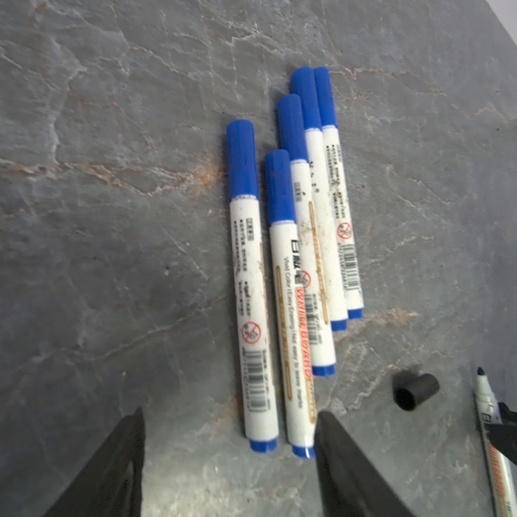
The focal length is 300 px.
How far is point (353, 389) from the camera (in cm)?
17.6
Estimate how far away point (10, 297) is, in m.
0.097
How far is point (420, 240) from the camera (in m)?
0.234
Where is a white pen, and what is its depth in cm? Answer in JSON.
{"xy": [300, 407], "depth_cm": 13.8}
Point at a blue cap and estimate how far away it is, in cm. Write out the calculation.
Position in the image: (241, 130)
Endpoints: (239, 120), (244, 194)
Span in pixels = √((244 - 239)² + (194 - 120)²) = 74 px
Real span ≈ 3.3 cm
Depth = focal length × real span / span in pixels = 300 × 3.3 / 74 = 13.4 cm
